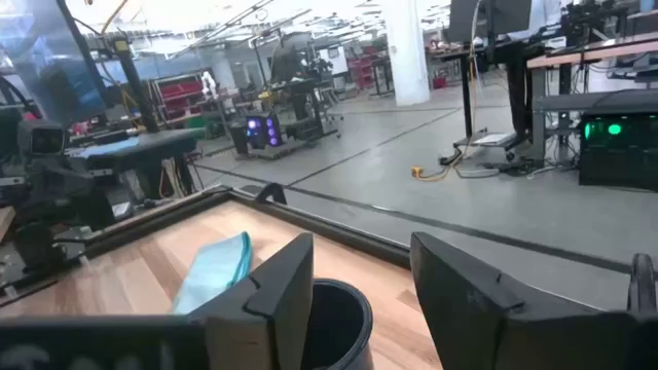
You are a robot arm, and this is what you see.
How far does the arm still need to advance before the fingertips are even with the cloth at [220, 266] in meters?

0.316 m

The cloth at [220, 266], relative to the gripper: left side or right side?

left

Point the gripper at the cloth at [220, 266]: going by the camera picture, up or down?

down

